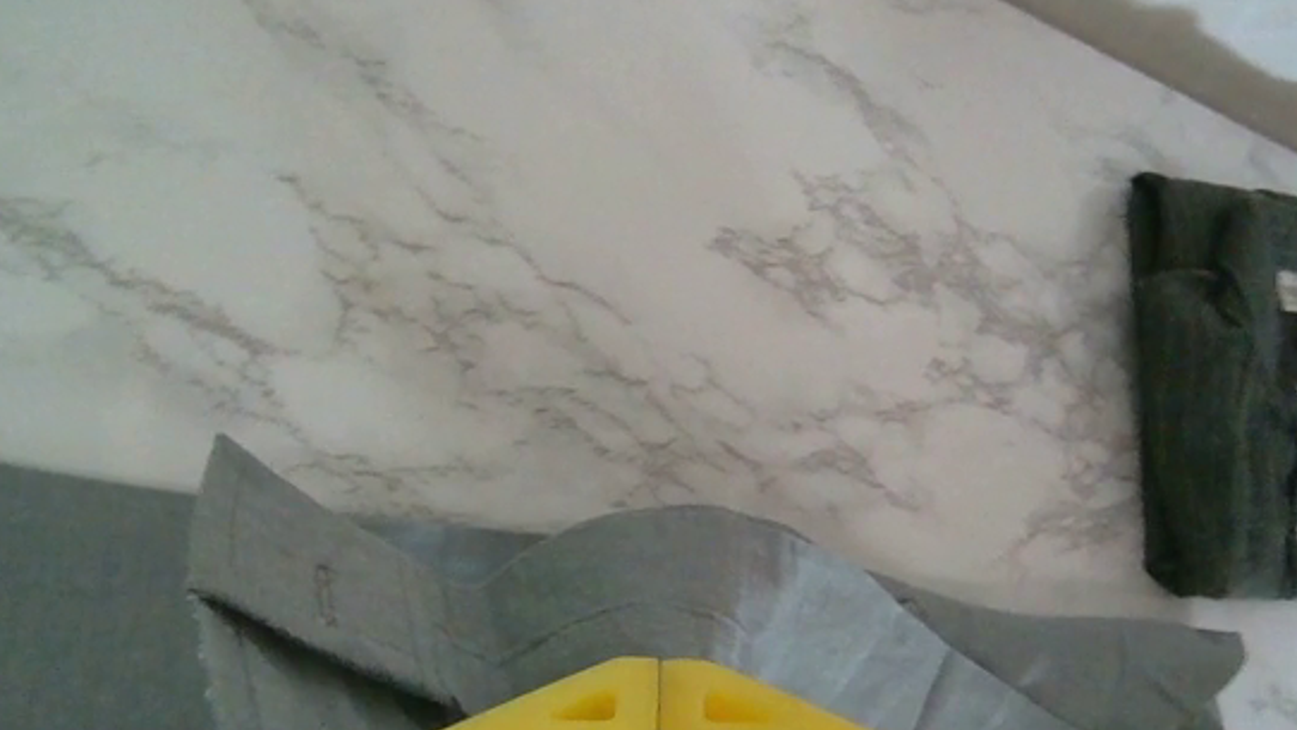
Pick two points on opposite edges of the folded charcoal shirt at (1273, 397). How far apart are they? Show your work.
True size ≈ 21.9 cm
Endpoints: (1273, 192), (1273, 597)
Size in the image = 597 − 192 = 405 px
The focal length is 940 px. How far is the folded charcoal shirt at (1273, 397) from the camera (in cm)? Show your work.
Distance from the camera = focal length × true size / size in the image = 940 × 21.9 / 405 = 50.8 cm
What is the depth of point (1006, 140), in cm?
45.2
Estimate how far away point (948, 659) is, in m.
0.35
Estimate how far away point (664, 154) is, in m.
0.35
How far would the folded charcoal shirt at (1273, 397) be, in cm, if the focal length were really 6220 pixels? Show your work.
Distance from the camera = focal length × true size / size in the image = 6220 × 21.9 / 405 = 336.3 cm
